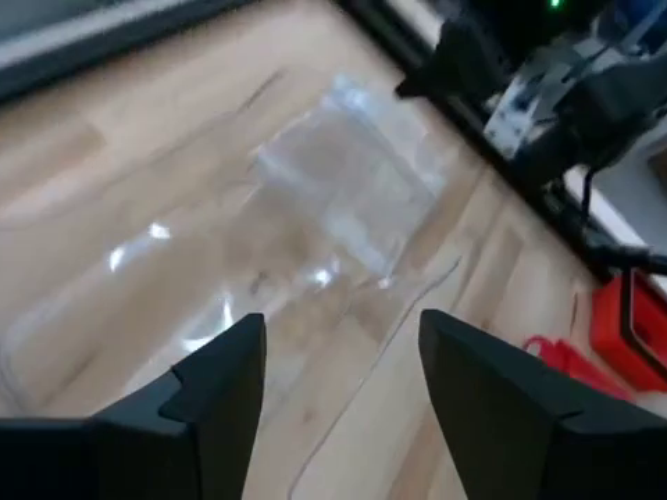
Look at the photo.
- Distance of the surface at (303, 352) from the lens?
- 329 mm
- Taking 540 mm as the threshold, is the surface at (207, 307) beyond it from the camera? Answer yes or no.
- no
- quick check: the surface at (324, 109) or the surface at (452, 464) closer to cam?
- the surface at (452, 464)
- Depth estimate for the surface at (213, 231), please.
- 331 mm
